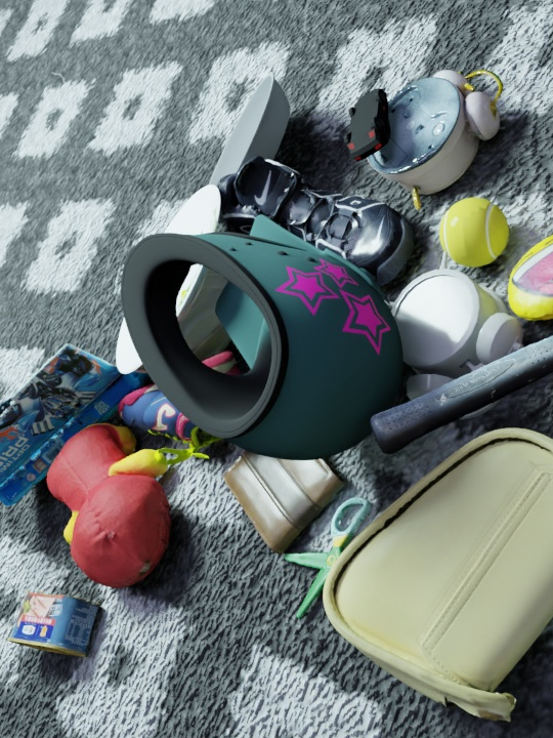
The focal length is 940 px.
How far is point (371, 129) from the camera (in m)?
0.96
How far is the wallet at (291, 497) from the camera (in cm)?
93.4
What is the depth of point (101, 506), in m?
0.99
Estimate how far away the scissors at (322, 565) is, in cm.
86.5
